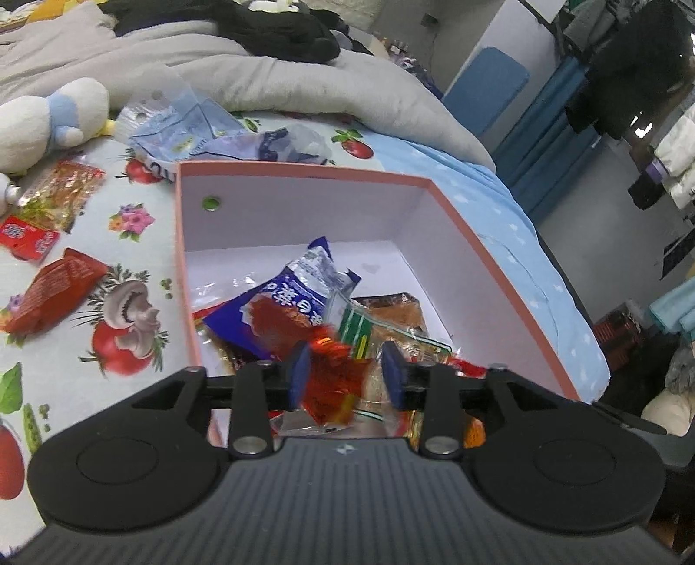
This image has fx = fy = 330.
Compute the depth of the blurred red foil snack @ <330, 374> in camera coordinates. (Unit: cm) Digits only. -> 15.1
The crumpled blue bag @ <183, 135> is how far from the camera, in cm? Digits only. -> 40.6
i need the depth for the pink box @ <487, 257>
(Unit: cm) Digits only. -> 34.3
